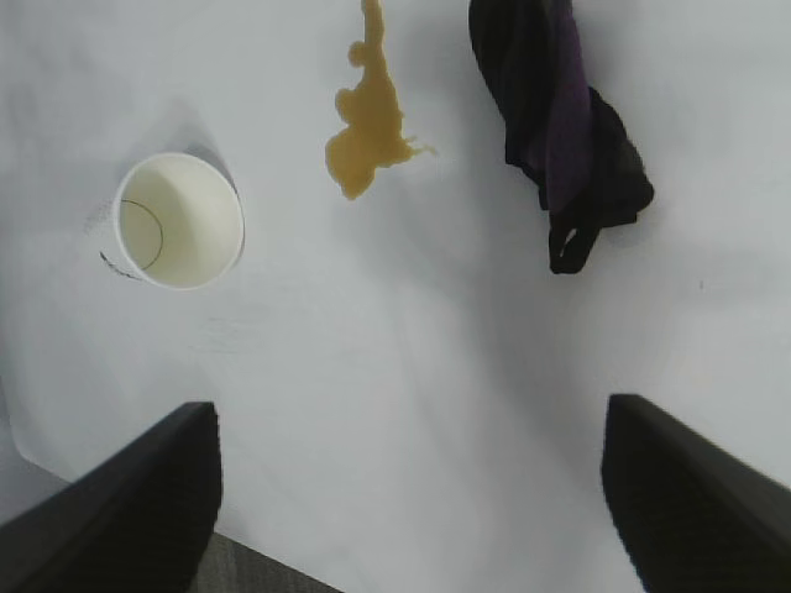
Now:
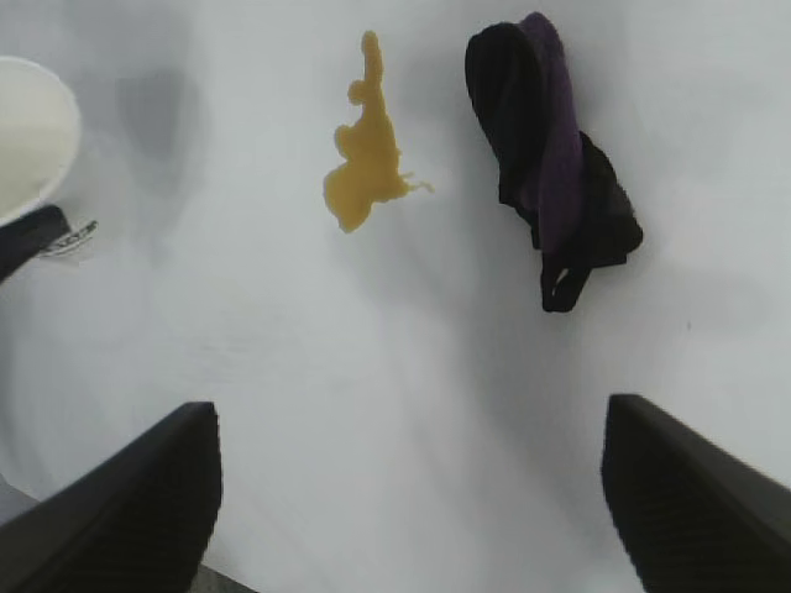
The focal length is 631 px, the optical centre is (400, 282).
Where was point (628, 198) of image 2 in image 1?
[638, 155]
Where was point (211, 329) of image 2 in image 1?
[217, 300]
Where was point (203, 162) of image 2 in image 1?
[203, 131]
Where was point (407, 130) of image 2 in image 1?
[410, 91]
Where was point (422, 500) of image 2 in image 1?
[431, 466]
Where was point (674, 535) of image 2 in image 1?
on the gripper
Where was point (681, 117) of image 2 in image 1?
[693, 70]
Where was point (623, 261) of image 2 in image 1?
[633, 220]
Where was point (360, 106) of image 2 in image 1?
[361, 68]
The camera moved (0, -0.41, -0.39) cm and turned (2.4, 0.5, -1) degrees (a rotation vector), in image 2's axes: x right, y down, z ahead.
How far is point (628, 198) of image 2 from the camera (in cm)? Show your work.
Same point in image 1: (638, 155)
Lens distortion: small
Without the rotation = (638, 155) rotated by (-2.4, -0.5, 1) degrees = (632, 187)
Parallax in y = 187 - 198 = -11 px
Pixels from centre = 187 - 282 = -95 px
Depth = (focal length * move down - pixels from centre * move ahead) / parallax = (631 * (-0.41) - (-95) * (-0.39)) / (-11) = (-258.71 - 37.05) / (-11) = -295.76 / (-11) = 26.9 cm
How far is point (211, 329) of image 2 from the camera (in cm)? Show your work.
Same point in image 1: (217, 300)
Lens distortion: small
Without the rotation = (217, 300) rotated by (-2.4, -0.5, 1) degrees = (210, 323)
Parallax in y = 323 - 329 = -6 px, too small to triangulate
Estimated depth ≈ 44.9 cm
